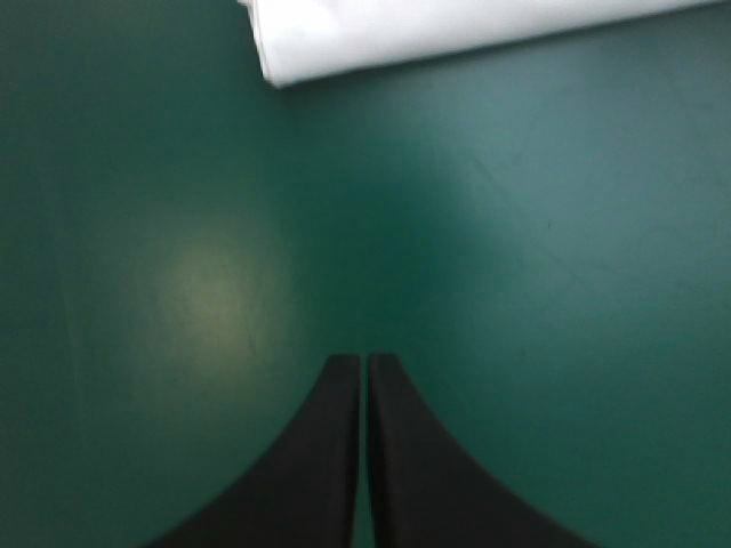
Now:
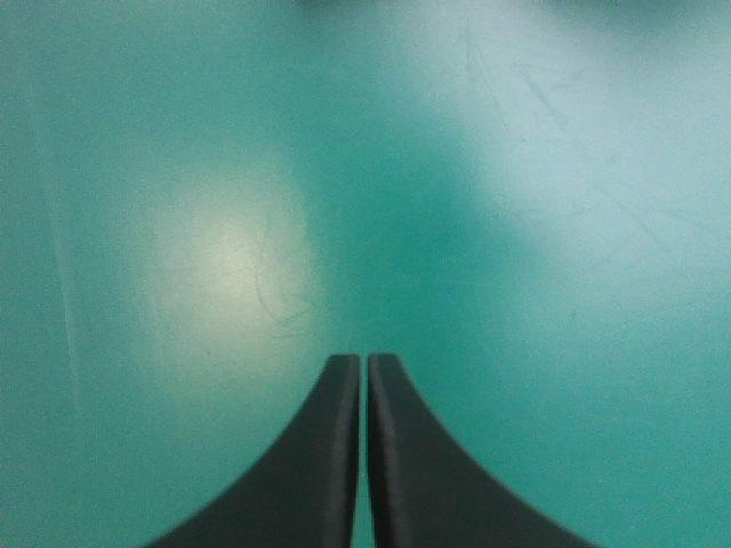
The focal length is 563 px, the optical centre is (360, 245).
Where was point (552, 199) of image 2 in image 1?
[498, 257]
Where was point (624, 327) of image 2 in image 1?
[561, 366]
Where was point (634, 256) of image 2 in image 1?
[568, 305]
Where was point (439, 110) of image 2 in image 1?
[402, 182]
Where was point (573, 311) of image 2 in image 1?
[519, 352]
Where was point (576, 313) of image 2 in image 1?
[521, 354]
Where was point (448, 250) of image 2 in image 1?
[412, 301]
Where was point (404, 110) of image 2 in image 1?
[372, 182]
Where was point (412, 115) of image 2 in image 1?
[379, 186]
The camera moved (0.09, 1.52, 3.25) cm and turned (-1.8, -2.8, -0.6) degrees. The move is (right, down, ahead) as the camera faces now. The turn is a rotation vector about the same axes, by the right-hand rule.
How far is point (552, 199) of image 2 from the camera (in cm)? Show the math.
Match in image 1: (498, 257)
Lens distortion: small
Corrected for the turn = (498, 257) rotated by (1.8, 2.8, 0.6) degrees = (527, 241)
Disparity in y = 241 - 199 = 42 px
Pixels from centre = 241 - 245 = -4 px
Depth = (focal length * move down - pixels from centre * move ahead) / disparity = (563 * 1.52 - (-4) * 3.25) / 42 = (855.76 - (-13)) / 42 = 868.76 / 42 = 20.7 cm
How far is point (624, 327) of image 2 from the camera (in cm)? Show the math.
Match in image 1: (561, 366)
Lens distortion: small
Corrected for the turn = (561, 366) rotated by (1.8, 2.8, 0.6) degrees = (590, 352)
Disparity in x = 590 - 624 = -34 px
Pixels from centre = 590 - 360 = 230 px
Depth = (focal length * move right - pixels from centre * move ahead) / disparity = (563 * 0.09 - 230 * 3.25) / (-34) = (50.67 - 747.5) / (-34) = -696.83 / (-34) = 20.5 cm
